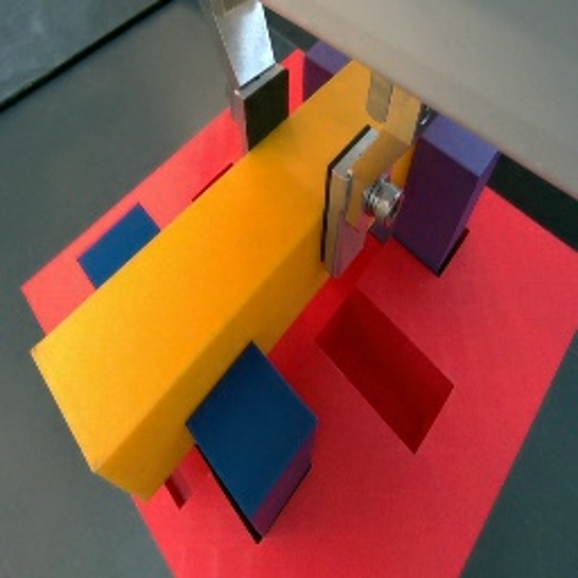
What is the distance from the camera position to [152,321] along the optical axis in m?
0.10

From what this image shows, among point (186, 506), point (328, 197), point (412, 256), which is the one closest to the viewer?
point (328, 197)

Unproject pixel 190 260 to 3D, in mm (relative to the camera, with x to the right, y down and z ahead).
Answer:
(-29, -7, 111)

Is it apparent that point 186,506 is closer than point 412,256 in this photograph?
Yes

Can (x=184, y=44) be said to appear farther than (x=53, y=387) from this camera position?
Yes

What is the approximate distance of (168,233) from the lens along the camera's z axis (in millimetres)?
115

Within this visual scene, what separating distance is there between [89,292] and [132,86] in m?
0.22

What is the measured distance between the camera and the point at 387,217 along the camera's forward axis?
0.10m

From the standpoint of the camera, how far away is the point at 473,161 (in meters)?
0.15

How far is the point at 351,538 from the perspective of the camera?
0.473 ft

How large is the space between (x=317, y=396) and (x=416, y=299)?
2.65 inches

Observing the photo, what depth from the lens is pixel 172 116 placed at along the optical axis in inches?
13.14

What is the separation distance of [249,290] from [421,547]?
10.9 cm

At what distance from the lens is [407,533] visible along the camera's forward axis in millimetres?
144

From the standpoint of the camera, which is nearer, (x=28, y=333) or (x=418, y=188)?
(x=418, y=188)

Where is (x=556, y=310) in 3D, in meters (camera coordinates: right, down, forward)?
(0.143, 0.008, 0.182)

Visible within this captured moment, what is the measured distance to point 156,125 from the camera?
0.33m

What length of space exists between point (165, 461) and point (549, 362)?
0.18 metres

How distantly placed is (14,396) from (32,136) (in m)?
0.20

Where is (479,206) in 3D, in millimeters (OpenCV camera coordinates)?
(118, -37, 210)

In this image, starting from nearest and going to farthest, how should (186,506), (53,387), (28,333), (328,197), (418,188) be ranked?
(53,387) → (328,197) → (186,506) → (418,188) → (28,333)

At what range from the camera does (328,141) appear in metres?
0.14

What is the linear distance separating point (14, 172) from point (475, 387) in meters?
0.38
